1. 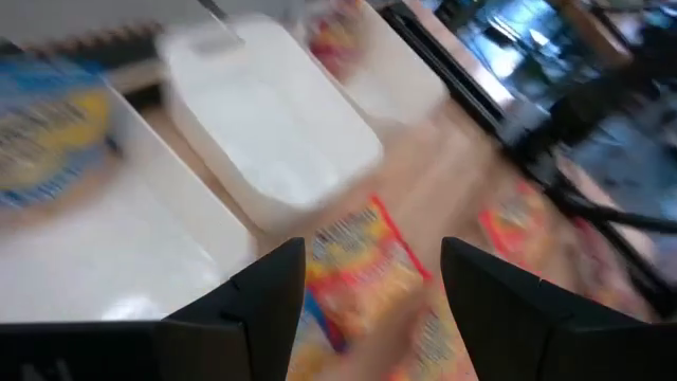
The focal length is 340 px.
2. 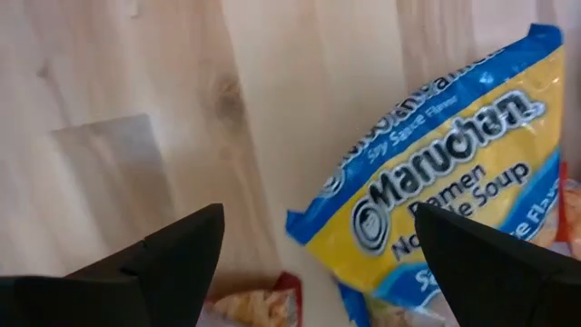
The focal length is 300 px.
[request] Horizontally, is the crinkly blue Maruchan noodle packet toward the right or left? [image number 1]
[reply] left
